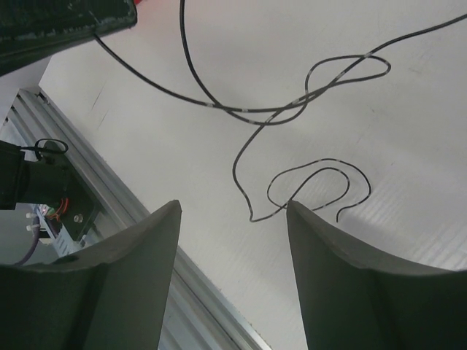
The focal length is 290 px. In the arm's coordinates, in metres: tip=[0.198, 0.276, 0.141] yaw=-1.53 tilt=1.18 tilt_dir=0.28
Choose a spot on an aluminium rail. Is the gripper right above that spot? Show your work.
Aluminium rail: at (110, 197)
Spot straight below the gripper: (304, 226)
Error right in the picture ~ -0.275 m
Error up in the picture ~ 0.051 m
Picture right, in the arm's axes = (cos(yaw), sin(yaw)) = (cos(-1.53), sin(-1.53)) = (0.041, -0.999)
Picture up, in the arm's axes = (-sin(yaw), cos(yaw)) = (0.999, 0.041)
Move = error right * picture right + error up * picture up = -0.275 * (0.041, -0.999) + 0.051 * (0.999, 0.041) = (0.040, 0.277) m
Target = tip + move = (0.198, 0.276) + (0.040, 0.277) = (0.238, 0.553) m
Distance to move = sqrt(0.040**2 + 0.277**2) = 0.280 m
Lined up (within 0.02 m)? 0.280 >= 0.02, so no
